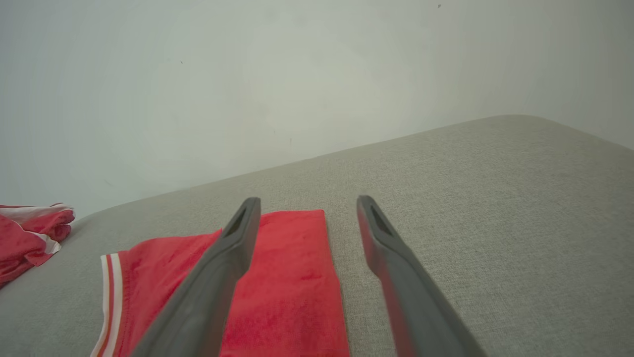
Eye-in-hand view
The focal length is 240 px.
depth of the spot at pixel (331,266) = 20 cm.
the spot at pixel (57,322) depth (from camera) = 26 cm.
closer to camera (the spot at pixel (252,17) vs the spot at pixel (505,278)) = The spot at pixel (505,278).
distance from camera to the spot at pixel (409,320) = 6 cm.
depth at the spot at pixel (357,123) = 59 cm.
